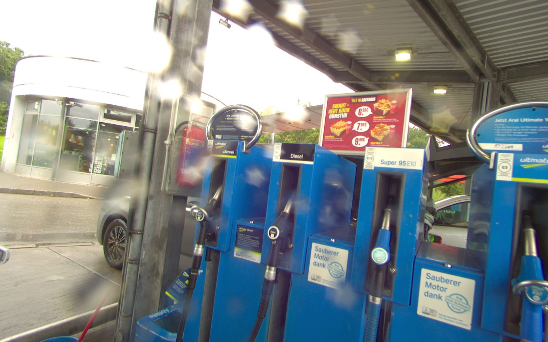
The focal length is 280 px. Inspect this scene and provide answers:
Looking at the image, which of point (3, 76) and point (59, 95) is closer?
point (59, 95)

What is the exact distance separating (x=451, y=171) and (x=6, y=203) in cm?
968

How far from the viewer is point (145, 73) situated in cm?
210

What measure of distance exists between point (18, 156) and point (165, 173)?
1683cm

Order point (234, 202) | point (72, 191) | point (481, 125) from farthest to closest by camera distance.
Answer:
point (72, 191), point (481, 125), point (234, 202)

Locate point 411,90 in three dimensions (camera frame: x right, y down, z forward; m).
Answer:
(0.61, -0.38, 1.26)

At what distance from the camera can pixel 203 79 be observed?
76.0 inches

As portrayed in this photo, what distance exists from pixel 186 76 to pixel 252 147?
0.96m

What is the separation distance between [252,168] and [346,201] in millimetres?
544

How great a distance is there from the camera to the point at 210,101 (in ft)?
6.24

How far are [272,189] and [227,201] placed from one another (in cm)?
139

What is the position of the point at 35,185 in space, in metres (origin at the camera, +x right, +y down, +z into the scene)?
(-8.42, 0.25, 9.89)

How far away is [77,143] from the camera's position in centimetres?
1715

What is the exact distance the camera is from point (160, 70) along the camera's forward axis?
6.56 ft

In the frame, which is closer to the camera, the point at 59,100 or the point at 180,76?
the point at 180,76

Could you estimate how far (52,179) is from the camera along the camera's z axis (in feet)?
41.5

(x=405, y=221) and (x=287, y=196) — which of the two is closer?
(x=287, y=196)

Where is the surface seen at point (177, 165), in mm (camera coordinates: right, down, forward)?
(-607, -77, 1751)

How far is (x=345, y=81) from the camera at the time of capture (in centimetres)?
143

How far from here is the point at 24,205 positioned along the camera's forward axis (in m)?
7.30

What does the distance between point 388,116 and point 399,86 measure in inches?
9.4

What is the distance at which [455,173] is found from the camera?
7.07 ft

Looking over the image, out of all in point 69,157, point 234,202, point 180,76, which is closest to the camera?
point 180,76
